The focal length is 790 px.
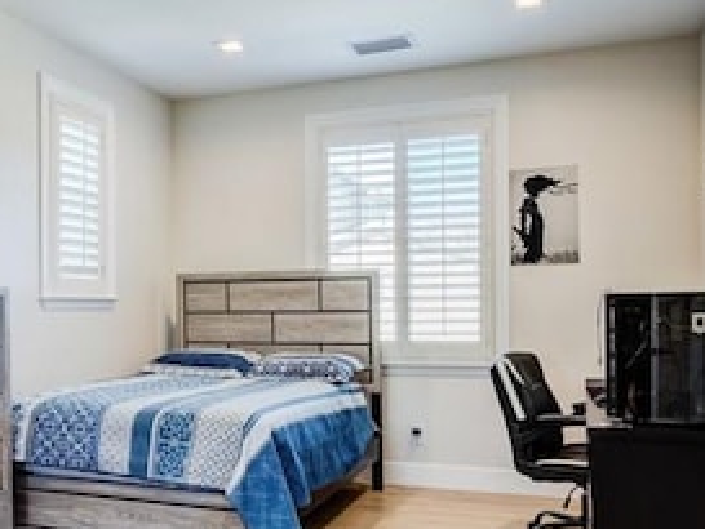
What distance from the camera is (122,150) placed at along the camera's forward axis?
195 inches

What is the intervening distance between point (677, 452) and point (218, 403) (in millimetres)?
1760

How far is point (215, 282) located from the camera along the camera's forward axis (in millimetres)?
5249

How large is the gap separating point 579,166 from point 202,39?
2.33m

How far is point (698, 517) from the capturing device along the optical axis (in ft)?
8.70

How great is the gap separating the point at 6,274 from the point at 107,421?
44.1 inches

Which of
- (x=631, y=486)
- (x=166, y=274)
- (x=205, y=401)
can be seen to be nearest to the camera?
(x=631, y=486)

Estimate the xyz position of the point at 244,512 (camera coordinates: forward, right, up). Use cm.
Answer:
(291, -42, -94)

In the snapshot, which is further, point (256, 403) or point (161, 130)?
point (161, 130)

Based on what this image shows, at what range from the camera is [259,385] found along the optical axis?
412 centimetres

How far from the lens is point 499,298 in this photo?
4895 mm

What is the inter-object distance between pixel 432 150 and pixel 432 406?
1.61 metres

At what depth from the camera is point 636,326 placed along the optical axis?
2.84m

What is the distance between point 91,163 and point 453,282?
91.4 inches

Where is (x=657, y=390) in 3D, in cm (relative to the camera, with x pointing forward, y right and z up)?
(279, 103, -44)

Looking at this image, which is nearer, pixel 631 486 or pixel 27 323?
pixel 631 486

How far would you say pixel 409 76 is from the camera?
5147 mm

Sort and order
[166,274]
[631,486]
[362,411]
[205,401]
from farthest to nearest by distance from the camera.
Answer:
[166,274] → [362,411] → [205,401] → [631,486]

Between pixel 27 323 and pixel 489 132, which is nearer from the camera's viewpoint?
pixel 27 323

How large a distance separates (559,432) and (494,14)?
2.15 metres

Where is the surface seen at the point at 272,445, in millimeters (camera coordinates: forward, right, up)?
(3030, -321, -711)

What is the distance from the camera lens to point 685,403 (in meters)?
2.77

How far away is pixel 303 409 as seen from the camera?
11.6 ft
